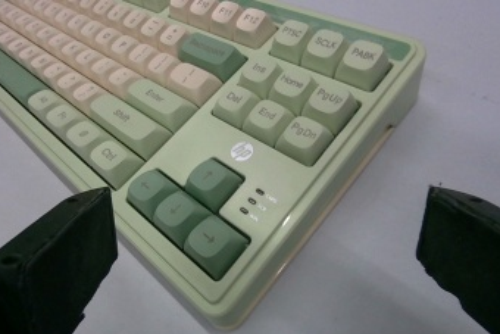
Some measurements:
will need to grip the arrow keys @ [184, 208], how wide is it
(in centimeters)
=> ~1.6 centimeters
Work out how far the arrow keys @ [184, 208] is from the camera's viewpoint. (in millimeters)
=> ~123 millimeters
